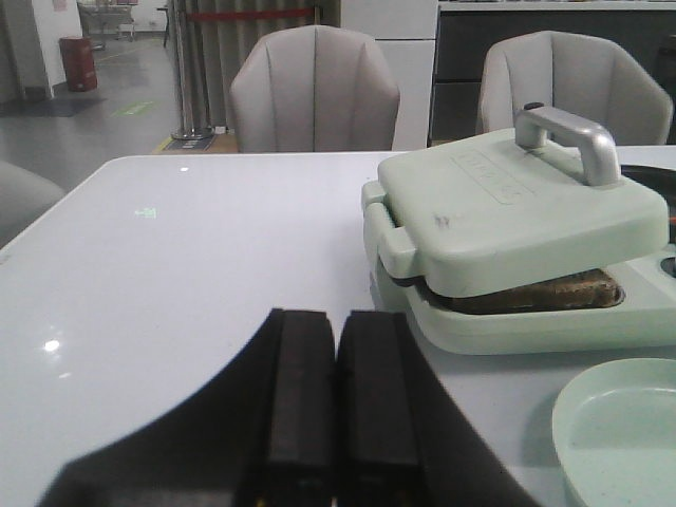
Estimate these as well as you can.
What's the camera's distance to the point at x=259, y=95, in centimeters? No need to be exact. 147 cm or so.
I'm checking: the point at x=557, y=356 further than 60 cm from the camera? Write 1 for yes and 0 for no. 0
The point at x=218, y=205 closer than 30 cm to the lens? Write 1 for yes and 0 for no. 0
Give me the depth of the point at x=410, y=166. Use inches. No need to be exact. About 20 in.
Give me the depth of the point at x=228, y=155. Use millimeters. 909 mm.
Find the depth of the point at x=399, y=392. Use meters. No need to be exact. The depth is 0.09 m.
